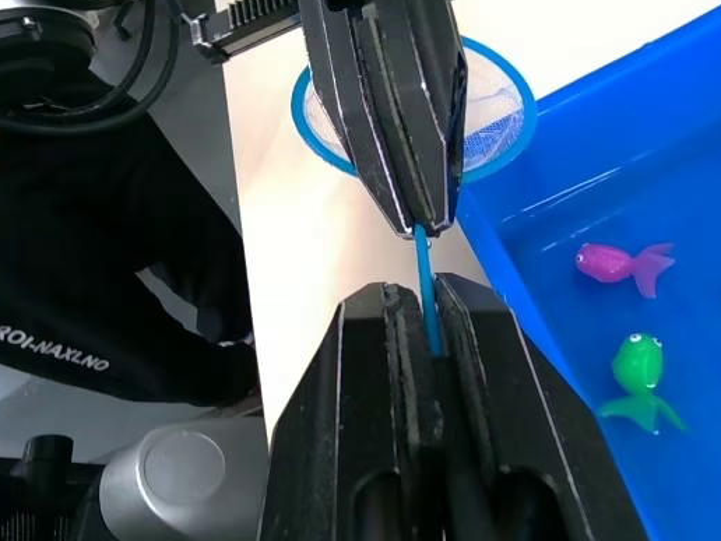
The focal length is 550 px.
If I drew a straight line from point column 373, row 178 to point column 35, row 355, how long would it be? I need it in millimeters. 776 mm.
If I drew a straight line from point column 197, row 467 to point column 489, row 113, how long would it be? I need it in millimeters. 315 mm.
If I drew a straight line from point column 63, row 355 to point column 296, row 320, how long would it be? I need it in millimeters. 565 mm.
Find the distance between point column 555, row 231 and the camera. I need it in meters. 0.265 m.
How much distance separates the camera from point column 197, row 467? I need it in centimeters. 37.3 cm.
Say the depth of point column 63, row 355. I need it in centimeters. 76.3 cm.
